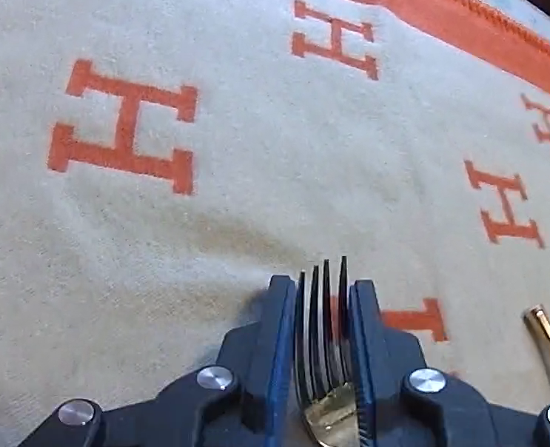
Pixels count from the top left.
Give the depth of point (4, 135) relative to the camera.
roughly 11.7 cm

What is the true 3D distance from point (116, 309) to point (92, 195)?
roughly 3.4 cm

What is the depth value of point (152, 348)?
roughly 11.1 cm

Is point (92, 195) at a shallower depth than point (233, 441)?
no

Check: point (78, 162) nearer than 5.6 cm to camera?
no

